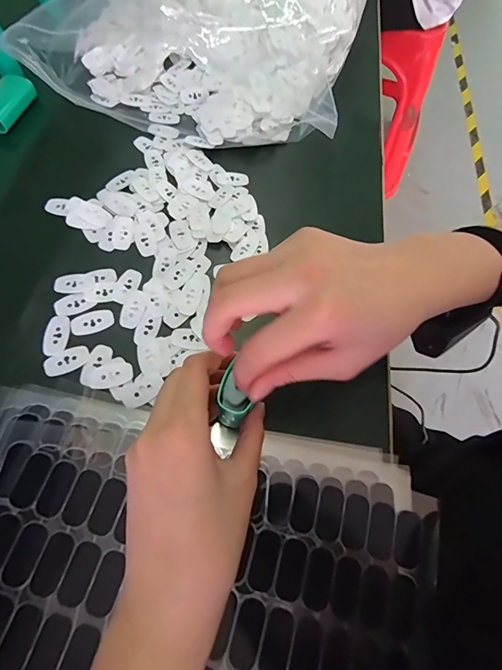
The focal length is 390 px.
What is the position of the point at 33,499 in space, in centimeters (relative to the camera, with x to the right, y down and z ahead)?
(-13.1, 9.7, 25.2)

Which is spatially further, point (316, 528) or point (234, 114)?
point (234, 114)

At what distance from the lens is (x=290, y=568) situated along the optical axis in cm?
25.1

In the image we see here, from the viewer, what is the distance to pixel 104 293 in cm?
31.0

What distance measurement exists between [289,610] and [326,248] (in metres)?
0.206

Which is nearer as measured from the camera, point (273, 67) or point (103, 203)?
point (103, 203)

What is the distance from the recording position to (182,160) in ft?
1.190

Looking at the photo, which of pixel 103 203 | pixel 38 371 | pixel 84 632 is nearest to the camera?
pixel 84 632

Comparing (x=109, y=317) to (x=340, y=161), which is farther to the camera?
(x=340, y=161)

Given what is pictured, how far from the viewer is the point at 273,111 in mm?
373

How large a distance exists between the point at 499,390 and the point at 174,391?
3.544 feet

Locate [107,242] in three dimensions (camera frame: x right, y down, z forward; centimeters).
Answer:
(-12.2, -8.1, 32.6)

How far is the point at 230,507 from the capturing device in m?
0.203

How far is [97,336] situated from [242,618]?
0.202 meters

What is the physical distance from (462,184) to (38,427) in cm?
143.8

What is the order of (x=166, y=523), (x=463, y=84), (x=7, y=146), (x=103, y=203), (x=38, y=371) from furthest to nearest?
(x=463, y=84) > (x=7, y=146) > (x=103, y=203) > (x=38, y=371) > (x=166, y=523)

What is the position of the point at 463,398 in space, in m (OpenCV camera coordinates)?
(0.560, 0.158, 1.050)

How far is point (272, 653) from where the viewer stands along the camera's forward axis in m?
0.237

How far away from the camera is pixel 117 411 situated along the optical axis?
28.0 centimetres

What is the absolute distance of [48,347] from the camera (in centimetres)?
29.1

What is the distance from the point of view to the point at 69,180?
346 mm

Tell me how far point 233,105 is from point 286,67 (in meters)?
0.077

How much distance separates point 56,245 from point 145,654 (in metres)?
0.275
